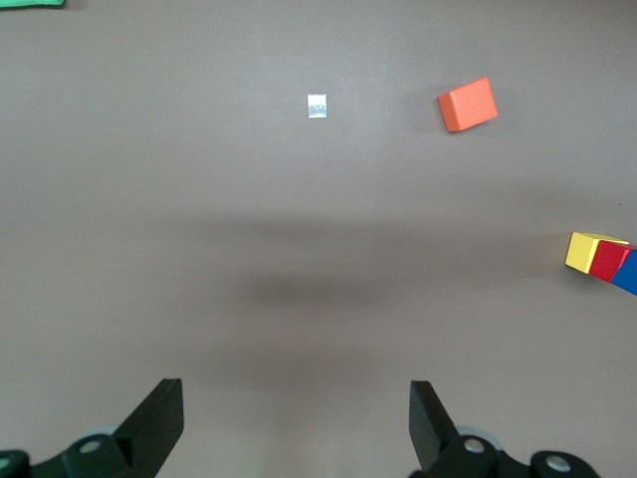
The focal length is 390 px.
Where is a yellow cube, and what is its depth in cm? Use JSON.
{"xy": [582, 248], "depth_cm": 53.7}
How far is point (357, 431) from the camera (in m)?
0.638
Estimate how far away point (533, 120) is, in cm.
51.8
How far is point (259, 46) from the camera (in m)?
0.493
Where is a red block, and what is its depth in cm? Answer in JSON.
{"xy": [611, 254], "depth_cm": 48.7}
